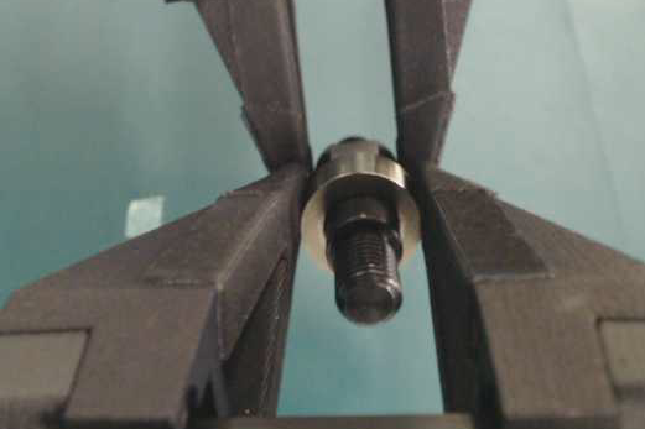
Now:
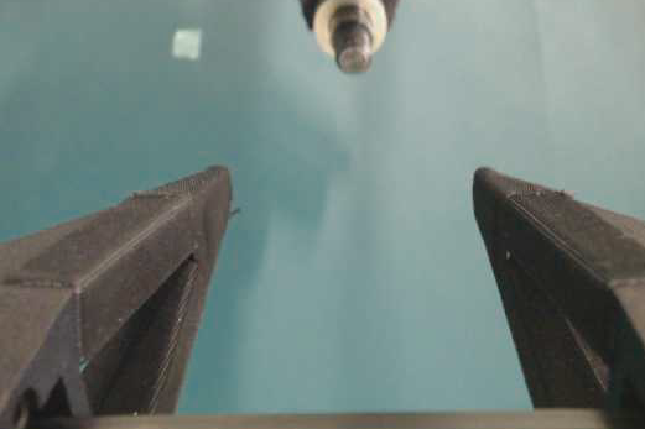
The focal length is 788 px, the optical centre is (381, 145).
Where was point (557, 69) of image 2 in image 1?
[640, 198]
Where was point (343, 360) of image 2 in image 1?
out of view
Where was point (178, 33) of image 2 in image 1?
[133, 206]
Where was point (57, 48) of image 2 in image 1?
out of view
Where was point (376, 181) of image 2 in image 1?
[417, 393]
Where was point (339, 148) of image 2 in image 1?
[361, 350]
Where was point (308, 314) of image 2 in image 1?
out of view
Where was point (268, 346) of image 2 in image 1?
out of view
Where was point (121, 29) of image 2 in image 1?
[56, 209]
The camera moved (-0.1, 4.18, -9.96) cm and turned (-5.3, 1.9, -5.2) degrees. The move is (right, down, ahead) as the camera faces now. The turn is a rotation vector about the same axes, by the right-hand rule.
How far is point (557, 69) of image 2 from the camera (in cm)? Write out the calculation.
Match in image 1: (640, 198)
Lens distortion: small
With the camera's turn undone = (640, 198) rotated by (5.3, -1.9, 5.2) degrees = (608, 147)
Parallax in y = 147 - 69 = 78 px
Pixels from centre = 147 - 145 = 2 px
Depth = (focal length * move down - pixels from centre * move ahead) / parallax = (788 * 4.18 - 2 * (-9.96)) / 78 = (3293.84 - (-19.92)) / 78 = 3313.76 / 78 = 42.5 cm
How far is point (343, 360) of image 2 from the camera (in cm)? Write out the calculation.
Match in image 1: out of view, so can't triangulate
Estimated depth ~ 32.6 cm
